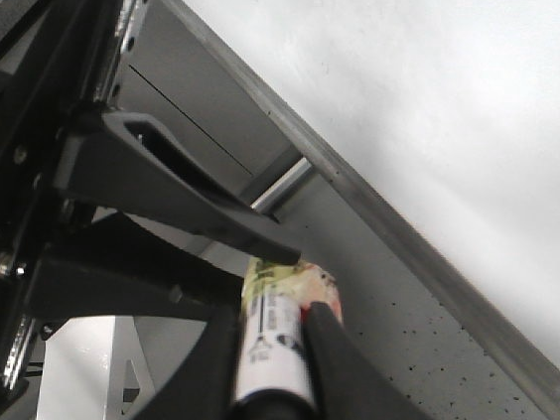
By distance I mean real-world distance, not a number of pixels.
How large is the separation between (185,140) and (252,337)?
46.49 inches

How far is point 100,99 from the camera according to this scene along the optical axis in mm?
143

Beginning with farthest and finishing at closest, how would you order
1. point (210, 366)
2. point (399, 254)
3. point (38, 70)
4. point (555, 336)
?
1. point (399, 254)
2. point (555, 336)
3. point (38, 70)
4. point (210, 366)

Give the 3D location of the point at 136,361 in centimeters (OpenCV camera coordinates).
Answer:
(-15.5, 16.4, 52.3)

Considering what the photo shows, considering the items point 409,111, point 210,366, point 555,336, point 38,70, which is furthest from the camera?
point 409,111

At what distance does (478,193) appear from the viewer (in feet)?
0.67

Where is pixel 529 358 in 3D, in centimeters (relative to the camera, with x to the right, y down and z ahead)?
(10.0, 6.0, 19.9)

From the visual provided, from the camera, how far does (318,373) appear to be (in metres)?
0.09

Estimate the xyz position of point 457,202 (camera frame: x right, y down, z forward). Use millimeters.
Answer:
(78, -4, 217)

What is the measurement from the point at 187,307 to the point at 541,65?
0.465 feet

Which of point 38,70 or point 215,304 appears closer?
point 38,70

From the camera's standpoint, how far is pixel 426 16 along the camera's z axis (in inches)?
8.13

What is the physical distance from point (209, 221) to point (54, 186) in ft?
0.14

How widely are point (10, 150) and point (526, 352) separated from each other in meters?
0.20

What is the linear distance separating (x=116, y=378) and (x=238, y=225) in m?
0.43

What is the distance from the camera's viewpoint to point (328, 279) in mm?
141

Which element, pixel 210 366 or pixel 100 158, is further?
pixel 100 158

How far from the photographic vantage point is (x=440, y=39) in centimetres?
20.3

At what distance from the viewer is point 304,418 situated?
7.9 centimetres

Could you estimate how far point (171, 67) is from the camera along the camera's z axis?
1092 mm

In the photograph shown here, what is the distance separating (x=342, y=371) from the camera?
8.3cm

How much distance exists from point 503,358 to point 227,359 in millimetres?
162

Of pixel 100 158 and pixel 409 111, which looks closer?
pixel 100 158
